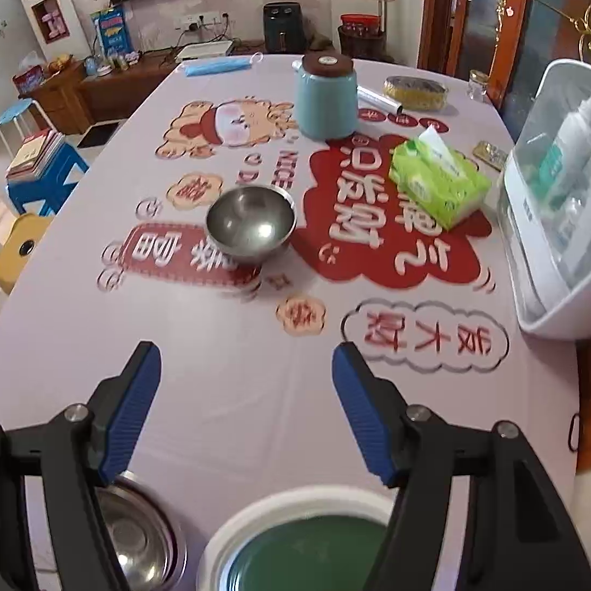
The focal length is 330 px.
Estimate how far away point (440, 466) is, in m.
0.056
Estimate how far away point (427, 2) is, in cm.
92.6
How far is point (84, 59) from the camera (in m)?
1.893
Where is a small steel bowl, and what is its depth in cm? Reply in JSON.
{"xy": [252, 221], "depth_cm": 40.9}
